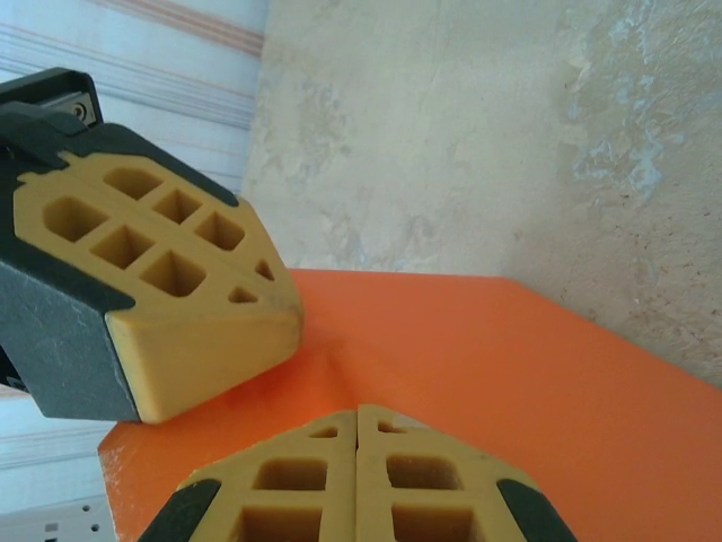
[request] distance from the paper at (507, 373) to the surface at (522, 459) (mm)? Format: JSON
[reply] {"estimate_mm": 39}
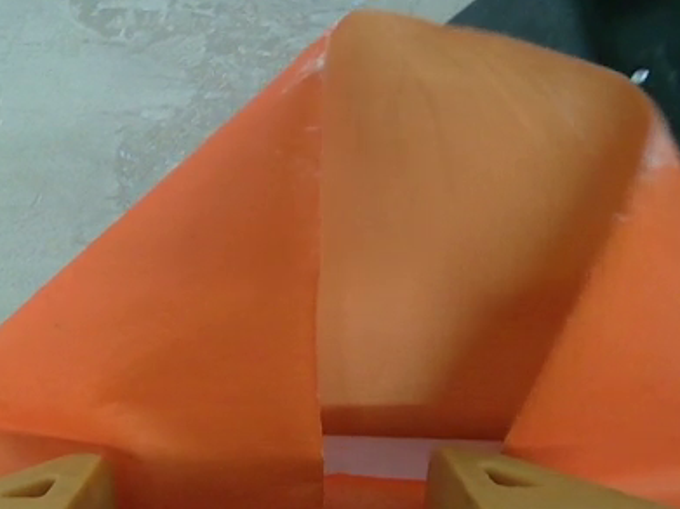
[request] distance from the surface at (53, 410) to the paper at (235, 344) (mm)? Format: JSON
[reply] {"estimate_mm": 26}
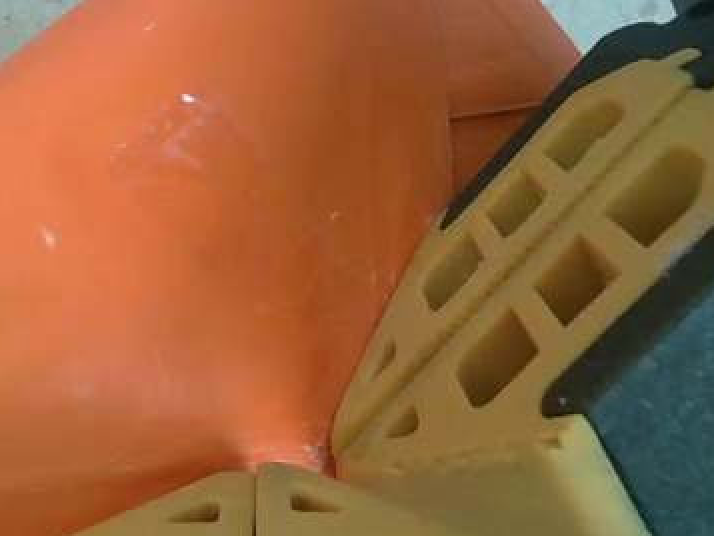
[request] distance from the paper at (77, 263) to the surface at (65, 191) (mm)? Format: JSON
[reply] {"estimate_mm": 8}
